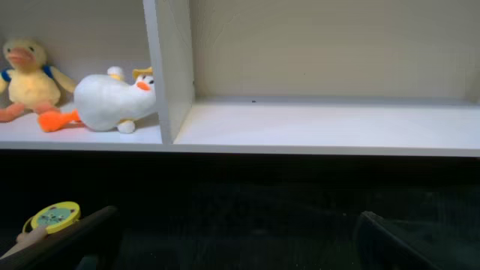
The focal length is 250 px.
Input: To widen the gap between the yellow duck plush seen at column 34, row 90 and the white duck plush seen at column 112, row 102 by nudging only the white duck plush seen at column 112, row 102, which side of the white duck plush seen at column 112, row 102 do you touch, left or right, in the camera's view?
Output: left
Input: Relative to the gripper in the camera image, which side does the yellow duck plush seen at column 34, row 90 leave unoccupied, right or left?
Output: right
